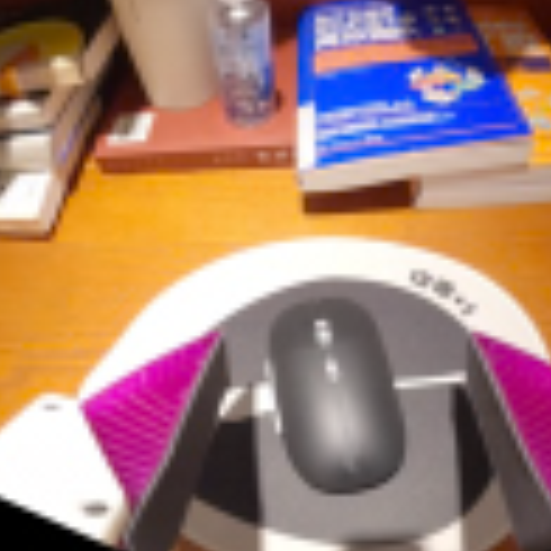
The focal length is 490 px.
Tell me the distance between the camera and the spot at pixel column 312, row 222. About 0.323 m.
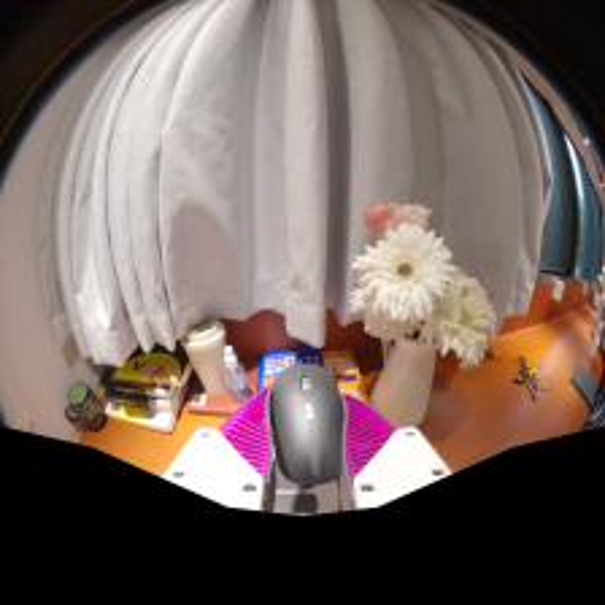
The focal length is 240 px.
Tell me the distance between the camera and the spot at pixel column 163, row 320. About 0.329 m.
